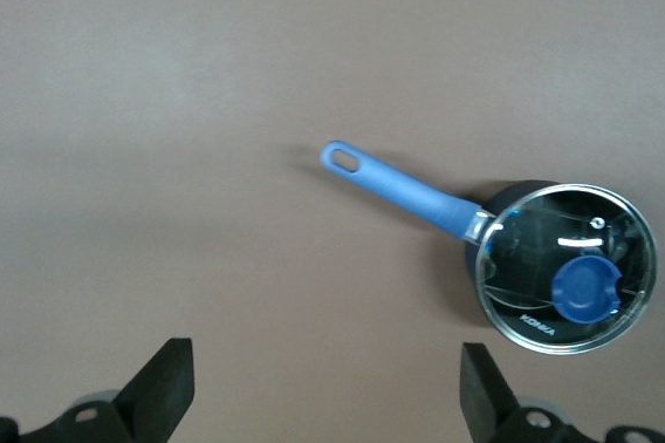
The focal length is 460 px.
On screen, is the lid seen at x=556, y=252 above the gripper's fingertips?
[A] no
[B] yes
[B]

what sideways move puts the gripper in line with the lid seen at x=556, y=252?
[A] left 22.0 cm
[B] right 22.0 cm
[B]

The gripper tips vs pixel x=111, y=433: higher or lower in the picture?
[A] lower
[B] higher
[B]

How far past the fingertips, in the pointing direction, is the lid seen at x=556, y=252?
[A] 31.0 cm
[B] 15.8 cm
[A]

